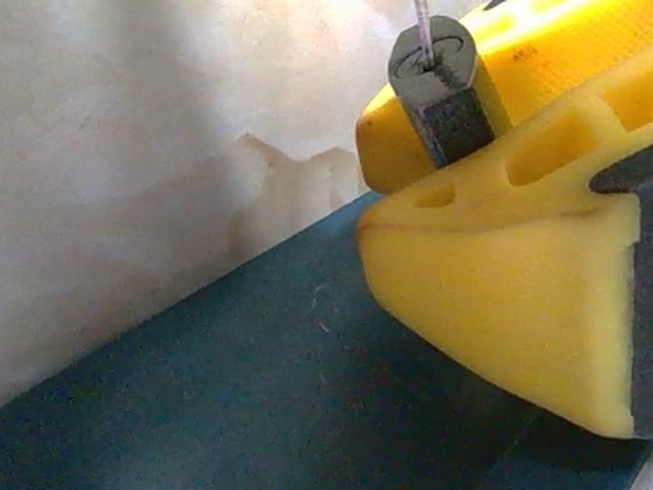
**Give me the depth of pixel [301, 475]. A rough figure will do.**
about 90 millimeters

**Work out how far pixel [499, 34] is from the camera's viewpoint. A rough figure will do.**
about 102 millimeters

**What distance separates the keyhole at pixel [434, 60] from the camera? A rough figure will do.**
about 92 millimeters

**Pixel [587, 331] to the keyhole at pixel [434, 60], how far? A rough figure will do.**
about 41 millimeters

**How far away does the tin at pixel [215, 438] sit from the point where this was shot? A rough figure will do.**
about 94 millimeters

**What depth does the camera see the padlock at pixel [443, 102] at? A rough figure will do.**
about 87 millimeters

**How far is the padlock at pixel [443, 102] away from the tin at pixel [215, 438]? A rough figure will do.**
about 53 millimeters

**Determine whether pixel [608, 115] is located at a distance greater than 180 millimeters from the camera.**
no

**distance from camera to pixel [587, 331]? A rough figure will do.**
about 75 millimeters

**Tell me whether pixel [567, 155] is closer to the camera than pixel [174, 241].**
yes

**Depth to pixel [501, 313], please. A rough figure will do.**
about 81 millimeters

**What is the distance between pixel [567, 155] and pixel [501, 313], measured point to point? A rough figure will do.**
about 20 millimeters

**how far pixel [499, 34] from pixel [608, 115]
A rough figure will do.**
about 35 millimeters

